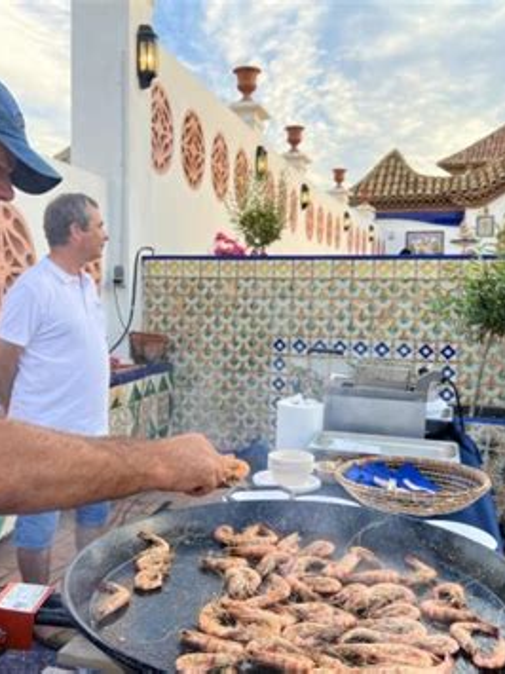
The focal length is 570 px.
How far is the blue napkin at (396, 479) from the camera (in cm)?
177.5
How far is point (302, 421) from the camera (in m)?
2.225
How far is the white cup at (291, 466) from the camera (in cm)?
177.0
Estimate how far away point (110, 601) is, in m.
1.177
